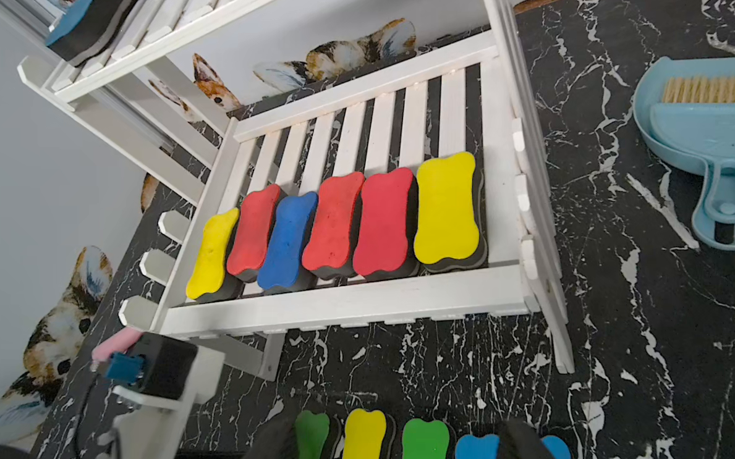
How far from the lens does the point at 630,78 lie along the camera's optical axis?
0.390m

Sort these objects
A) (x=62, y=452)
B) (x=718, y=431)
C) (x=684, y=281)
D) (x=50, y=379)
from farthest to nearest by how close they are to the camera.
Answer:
(x=50, y=379)
(x=62, y=452)
(x=684, y=281)
(x=718, y=431)

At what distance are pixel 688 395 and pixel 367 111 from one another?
1.012ft

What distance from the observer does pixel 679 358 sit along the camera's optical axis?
274mm

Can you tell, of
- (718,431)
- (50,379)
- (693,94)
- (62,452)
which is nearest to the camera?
(718,431)

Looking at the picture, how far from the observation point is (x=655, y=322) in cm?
29.0

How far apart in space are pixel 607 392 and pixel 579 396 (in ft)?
0.063

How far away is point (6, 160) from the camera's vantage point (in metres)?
0.661

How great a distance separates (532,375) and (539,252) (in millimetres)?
157

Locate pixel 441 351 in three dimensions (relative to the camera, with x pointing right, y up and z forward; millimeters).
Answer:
(66, -98, 365)

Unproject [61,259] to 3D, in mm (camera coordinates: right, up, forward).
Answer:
(-489, -42, 714)

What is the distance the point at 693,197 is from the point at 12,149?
2.878 ft

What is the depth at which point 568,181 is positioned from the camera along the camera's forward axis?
1.226 feet

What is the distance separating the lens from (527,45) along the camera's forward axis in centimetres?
48.1

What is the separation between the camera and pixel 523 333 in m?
0.334

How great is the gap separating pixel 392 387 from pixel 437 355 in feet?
0.159

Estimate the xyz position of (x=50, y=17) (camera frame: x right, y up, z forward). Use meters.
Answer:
(-0.512, 0.325, 0.701)

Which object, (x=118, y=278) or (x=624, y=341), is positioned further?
(x=118, y=278)

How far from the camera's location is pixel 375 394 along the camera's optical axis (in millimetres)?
378

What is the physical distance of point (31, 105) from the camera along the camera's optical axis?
69.5 centimetres

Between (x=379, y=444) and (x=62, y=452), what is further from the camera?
(x=62, y=452)

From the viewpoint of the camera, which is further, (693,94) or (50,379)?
(50,379)

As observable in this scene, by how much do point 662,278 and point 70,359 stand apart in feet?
2.705
